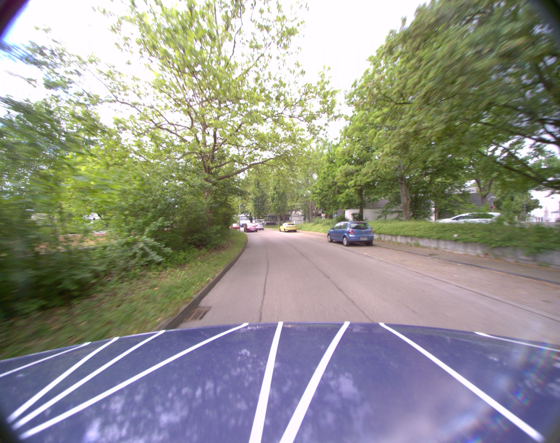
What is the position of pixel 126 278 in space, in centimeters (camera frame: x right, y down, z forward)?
(-396, 140, 503)

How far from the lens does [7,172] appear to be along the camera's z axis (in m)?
3.27

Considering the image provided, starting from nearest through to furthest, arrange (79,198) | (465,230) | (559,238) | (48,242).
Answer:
(79,198), (48,242), (559,238), (465,230)

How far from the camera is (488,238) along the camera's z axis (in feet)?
23.5

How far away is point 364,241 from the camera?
1099 centimetres

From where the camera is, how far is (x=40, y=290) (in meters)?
3.19

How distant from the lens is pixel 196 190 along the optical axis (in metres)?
6.89

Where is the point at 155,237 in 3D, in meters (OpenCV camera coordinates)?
(-4.08, 0.44, 6.39)

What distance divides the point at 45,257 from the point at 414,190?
75.5 ft

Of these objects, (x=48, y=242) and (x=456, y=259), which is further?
(x=456, y=259)

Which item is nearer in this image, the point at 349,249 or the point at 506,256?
the point at 506,256

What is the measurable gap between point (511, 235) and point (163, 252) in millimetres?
13147

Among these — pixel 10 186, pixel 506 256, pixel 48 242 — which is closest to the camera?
pixel 10 186

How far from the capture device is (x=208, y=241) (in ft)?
35.0

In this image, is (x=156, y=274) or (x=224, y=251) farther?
(x=224, y=251)

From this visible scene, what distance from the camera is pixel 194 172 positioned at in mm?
5569

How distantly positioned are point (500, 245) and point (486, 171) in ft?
8.38

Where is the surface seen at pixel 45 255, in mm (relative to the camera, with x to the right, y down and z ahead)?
(-4180, 559, 3495)

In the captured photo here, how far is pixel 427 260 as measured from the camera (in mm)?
7634

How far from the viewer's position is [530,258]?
18.6ft

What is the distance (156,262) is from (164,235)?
3.13 feet

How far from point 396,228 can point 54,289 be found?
14.5 metres

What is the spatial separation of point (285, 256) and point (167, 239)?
17.1 ft
